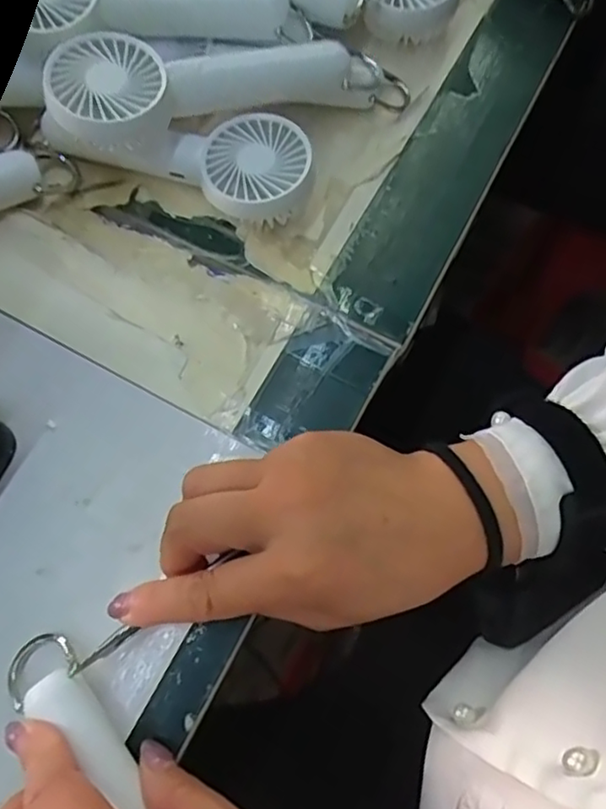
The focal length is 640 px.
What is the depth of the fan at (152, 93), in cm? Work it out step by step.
Opposite edges: (43, 88), (407, 88)
Actual span ≈ 18.4 cm
Span in the image = 407 - 43 = 364 px
Distance = focal length · actual span / span in the image = 640 · 18.4 / 364 = 32.4 cm
